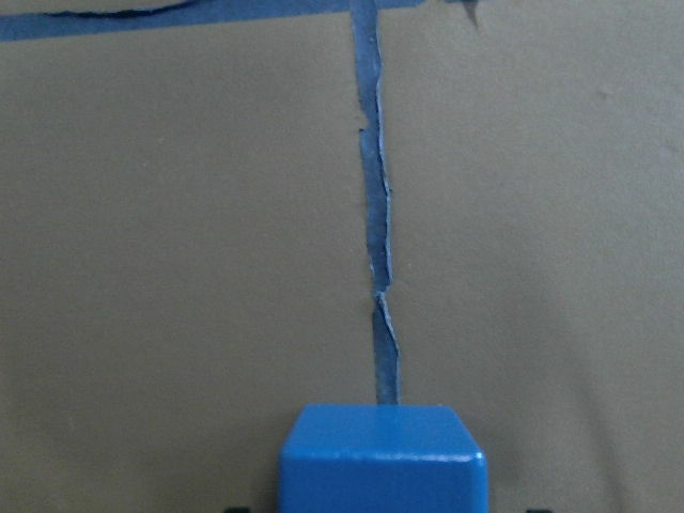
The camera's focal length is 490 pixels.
<question>Distance of point <535, 424> from the lens?</question>
<answer>165 millimetres</answer>
<question>Distance of point <488, 417> from the lens?</question>
<answer>165 millimetres</answer>
<question>Distance of point <208, 399> from the lens?</question>
<answer>169 millimetres</answer>
<question>Distance of point <216, 472> from the lens?</question>
<answer>168 millimetres</answer>
<question>Distance of point <531, 437> from the lens?</question>
<answer>164 millimetres</answer>
